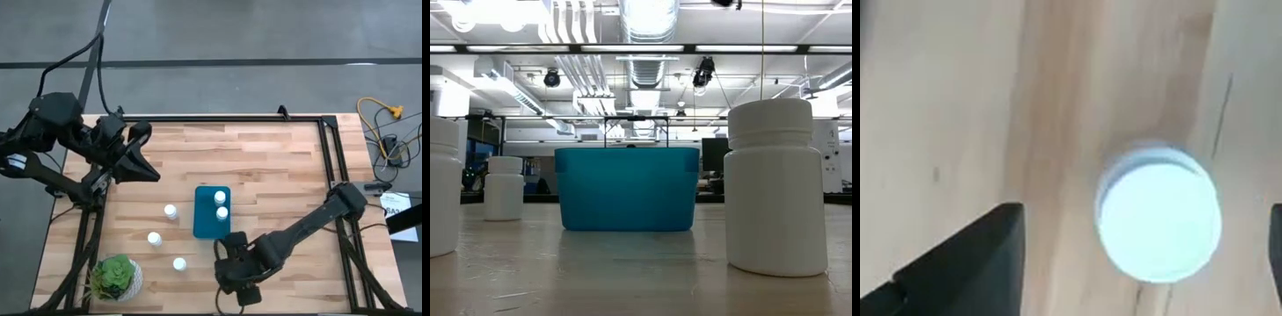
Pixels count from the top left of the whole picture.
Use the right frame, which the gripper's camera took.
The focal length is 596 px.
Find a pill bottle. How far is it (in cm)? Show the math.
Pixel: (1159, 215)
Endpoints: (1095, 213), (1220, 213)
Span in the image = 1220 − 1095 = 125 px
Actual span ≈ 3.7 cm
Distance from the camera = focal length × actual span ÷ span in the image = 596 × 3.7 ÷ 125 = 17.6 cm
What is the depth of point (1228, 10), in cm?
23.7
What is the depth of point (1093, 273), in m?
0.244
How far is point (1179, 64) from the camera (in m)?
0.239
